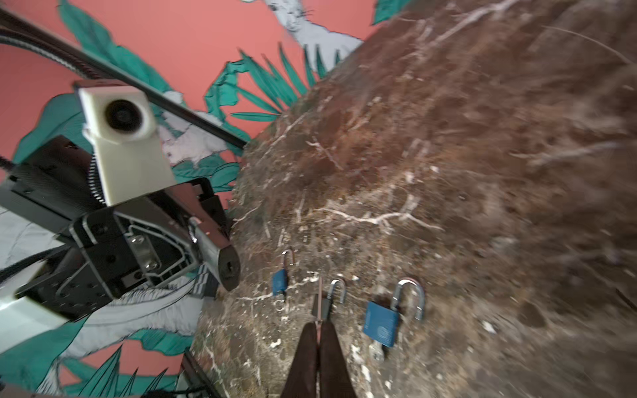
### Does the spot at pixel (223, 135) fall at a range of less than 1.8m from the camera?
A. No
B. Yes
B.

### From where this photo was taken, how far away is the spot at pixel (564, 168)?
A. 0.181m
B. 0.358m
A.

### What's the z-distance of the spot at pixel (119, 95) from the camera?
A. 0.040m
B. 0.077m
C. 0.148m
C.

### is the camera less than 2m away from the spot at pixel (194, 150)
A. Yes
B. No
A.

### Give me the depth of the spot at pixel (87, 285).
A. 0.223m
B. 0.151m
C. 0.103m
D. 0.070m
A.

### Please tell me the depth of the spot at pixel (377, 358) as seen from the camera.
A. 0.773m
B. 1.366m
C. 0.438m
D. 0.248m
D.

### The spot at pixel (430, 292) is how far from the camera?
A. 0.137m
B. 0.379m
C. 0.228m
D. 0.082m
C.

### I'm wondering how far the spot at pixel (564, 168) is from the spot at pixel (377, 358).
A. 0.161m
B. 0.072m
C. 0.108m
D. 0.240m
D.

